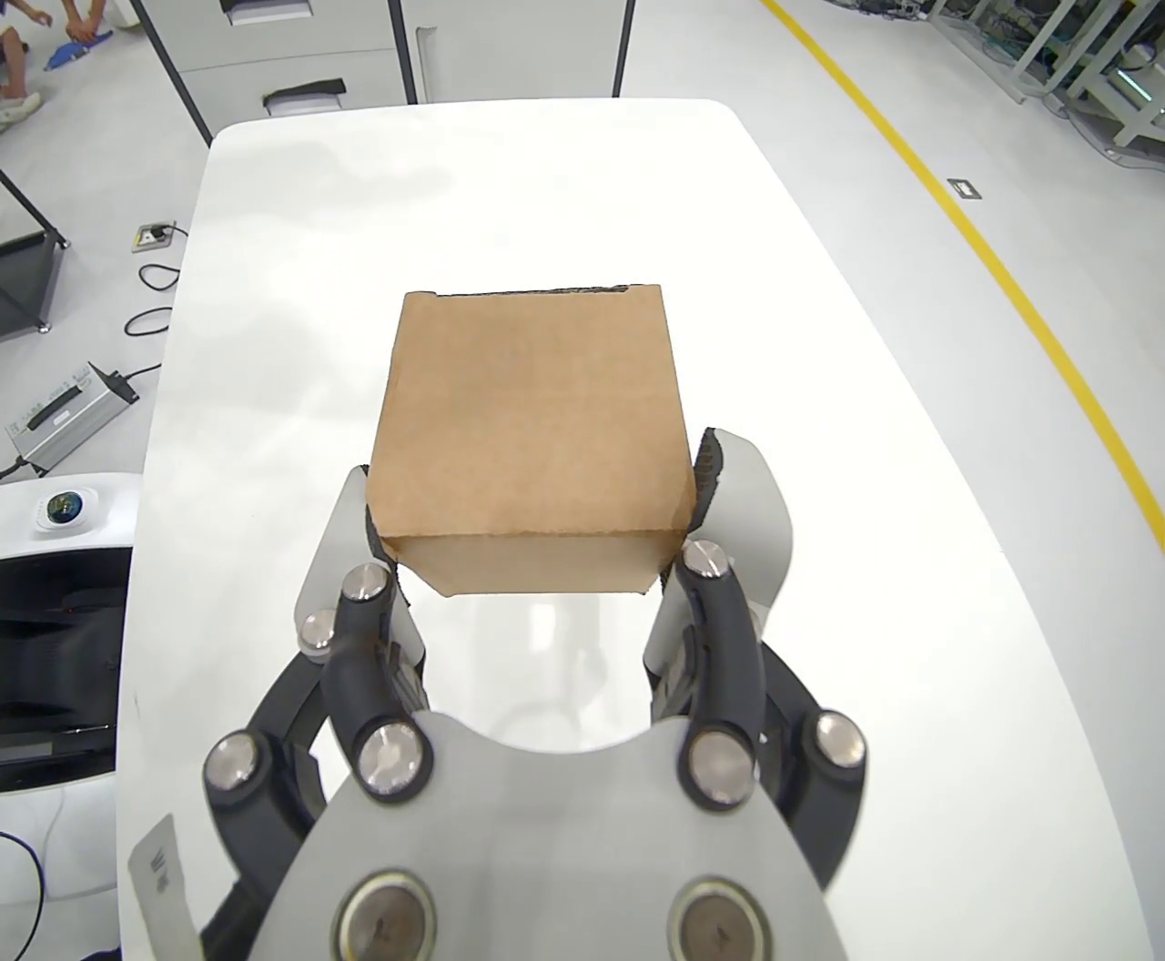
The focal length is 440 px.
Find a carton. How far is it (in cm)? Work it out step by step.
Pixel: (530, 409)
Opposite edges: (374, 444), (686, 437)
Apparent span = sqrt((686 - 374)^2 + (444 - 437)^2) = 312 px
Real span ≈ 7.7 cm
Distance = focal length * real span / apparent span = 440 * 7.7 / 312 = 10.9 cm
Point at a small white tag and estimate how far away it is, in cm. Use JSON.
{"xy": [161, 860], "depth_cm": 20.5}
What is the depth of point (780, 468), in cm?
32.3
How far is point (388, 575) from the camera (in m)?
0.089
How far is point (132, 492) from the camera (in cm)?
66.1
